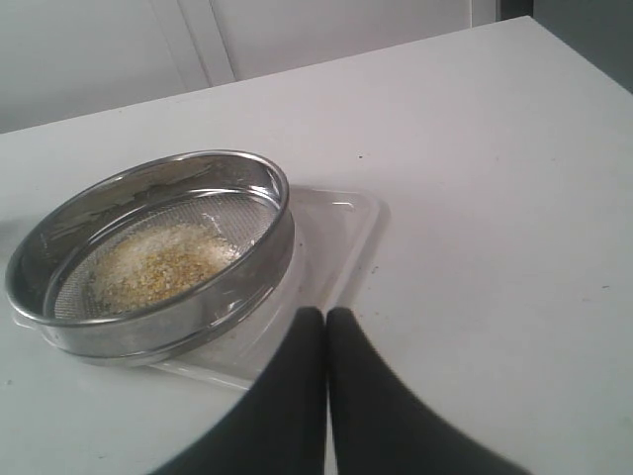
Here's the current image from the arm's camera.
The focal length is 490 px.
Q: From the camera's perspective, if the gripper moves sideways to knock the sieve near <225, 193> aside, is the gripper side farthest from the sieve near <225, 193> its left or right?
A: right
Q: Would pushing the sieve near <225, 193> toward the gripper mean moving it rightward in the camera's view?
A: yes
